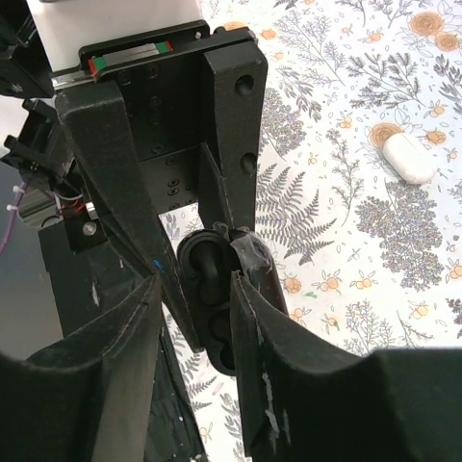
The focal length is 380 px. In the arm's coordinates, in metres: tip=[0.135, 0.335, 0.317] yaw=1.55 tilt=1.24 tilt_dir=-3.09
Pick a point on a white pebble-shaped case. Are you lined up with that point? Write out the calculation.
White pebble-shaped case: at (408, 156)
Going straight down, the gripper lands at: (201, 290)
Error right in the image ≈ 0.188 m
Error up in the image ≈ 0.201 m
Image right, in the arm's axes = (cos(yaw), sin(yaw)) = (cos(1.55), sin(1.55)) = (0.021, 1.000)
Image up, in the arm's axes = (-sin(yaw), cos(yaw)) = (-1.000, 0.021)
Move = error right × image right + error up × image up = 0.188 × (0.021, 1.000) + 0.201 × (-1.000, 0.021) = (-0.197, 0.192) m
Target = tip + move = (0.135, 0.335) + (-0.197, 0.192) = (-0.062, 0.527) m
Distance to move = √((-0.197)² + 0.192²) = 0.275 m
Lined up (within 0.02 m)? 0.275 ≥ 0.02, so no
